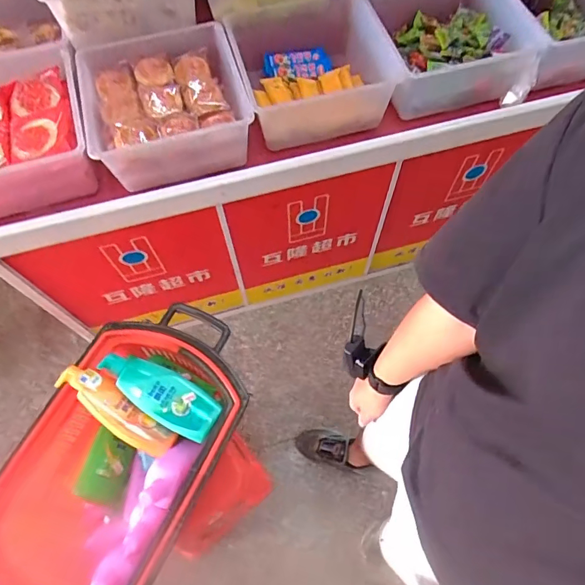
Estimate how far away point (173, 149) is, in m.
0.829
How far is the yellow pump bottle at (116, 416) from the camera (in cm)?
89.5
